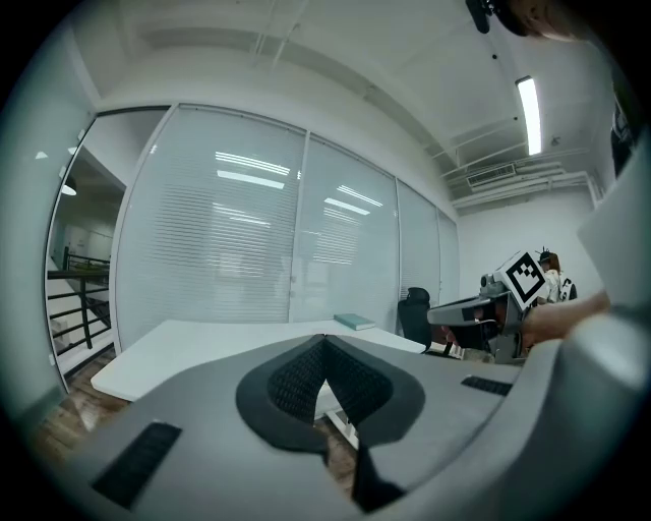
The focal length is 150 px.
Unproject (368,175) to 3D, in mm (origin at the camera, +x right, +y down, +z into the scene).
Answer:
(446, -854, 1394)

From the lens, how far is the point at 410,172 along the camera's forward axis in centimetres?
181.5

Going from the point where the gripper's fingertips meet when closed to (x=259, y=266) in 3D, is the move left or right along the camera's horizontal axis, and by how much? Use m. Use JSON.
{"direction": "left", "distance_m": 0.389}

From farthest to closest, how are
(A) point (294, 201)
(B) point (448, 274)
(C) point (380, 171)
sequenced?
(B) point (448, 274)
(C) point (380, 171)
(A) point (294, 201)

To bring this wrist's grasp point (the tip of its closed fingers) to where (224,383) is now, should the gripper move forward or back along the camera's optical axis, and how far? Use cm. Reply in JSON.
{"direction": "back", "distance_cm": 5.8}

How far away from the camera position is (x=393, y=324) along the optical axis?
1.42 meters

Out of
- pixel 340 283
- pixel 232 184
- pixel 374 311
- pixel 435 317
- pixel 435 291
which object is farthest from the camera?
pixel 435 291

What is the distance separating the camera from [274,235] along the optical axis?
3.052ft

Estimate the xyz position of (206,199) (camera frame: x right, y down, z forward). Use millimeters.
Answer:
(-682, -355, 736)

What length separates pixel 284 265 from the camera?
950mm

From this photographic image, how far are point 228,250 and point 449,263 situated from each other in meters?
3.08

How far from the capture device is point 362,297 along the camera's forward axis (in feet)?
4.06

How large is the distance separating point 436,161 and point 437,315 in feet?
12.15

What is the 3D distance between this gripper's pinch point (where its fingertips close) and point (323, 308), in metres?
0.99

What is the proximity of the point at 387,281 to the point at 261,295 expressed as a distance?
1103mm

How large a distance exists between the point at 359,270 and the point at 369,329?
497 mm

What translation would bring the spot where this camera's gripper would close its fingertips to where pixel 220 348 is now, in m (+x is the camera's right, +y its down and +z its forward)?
(-0.414, 0.291, 0.377)

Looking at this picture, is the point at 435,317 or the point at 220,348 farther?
the point at 220,348

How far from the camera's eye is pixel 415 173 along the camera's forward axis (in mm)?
1884

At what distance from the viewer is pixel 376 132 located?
155.8 centimetres

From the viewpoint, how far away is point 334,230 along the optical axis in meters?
1.15

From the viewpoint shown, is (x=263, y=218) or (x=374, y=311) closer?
(x=263, y=218)

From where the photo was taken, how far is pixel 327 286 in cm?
108.7

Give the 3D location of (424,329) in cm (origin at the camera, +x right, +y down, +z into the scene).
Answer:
(104.5, 71.3, 135.7)

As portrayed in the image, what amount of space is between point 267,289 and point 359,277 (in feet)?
2.38

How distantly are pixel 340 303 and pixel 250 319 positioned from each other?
0.63 metres

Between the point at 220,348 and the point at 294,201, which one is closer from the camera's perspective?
the point at 220,348
